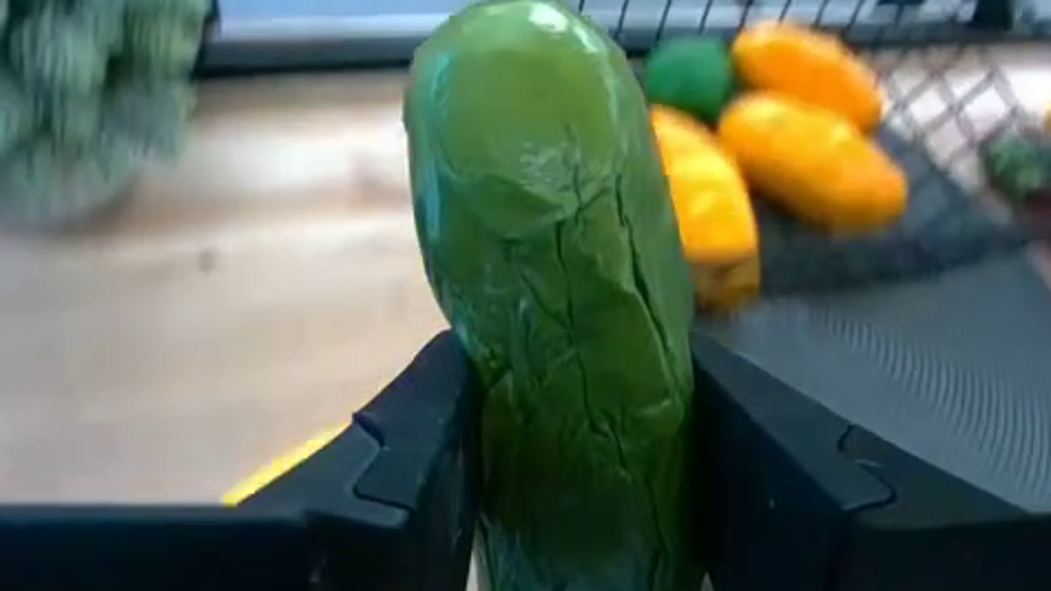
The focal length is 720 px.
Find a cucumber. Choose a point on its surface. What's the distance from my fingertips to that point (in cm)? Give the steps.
Where the fingertips would meet: at (591, 368), depth ≈ 11.0 cm
Cucumber: at (547, 224), depth ≈ 8.4 cm
Forward = object depth - fingertip depth = 8.4 - 11.0 = -2.6 cm
Right of the fingertips ≈ -0.7 cm
Down from the fingertips ≈ -2.1 cm
Total distance = √(forward² + right² + down²) = √((-2.6)² + (-0.7)² + (-2.1)²) = 3.4 cm
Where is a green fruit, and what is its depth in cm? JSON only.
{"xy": [689, 78], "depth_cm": 42.7}
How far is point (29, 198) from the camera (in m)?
0.281
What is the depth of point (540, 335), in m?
0.086
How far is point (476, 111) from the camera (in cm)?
8.5
